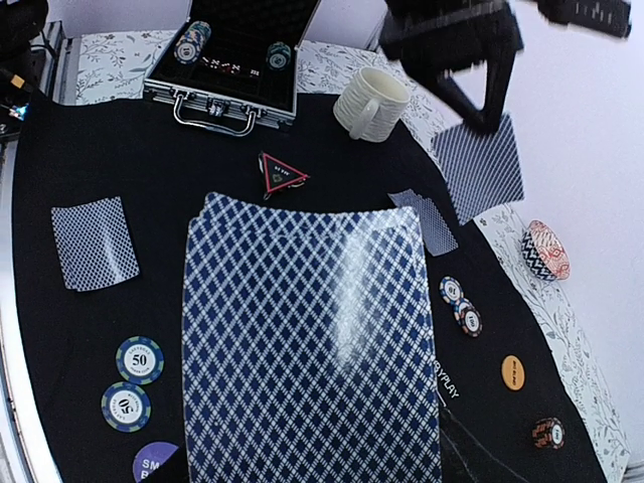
how wide is the cream mug, more than 4cm? Reply YES or NO.

YES

Along the viewing direction, how far away is the red-edged triangle?

That's 39cm.

How much distance separates the camera from the cream mug?

Approximately 44cm.

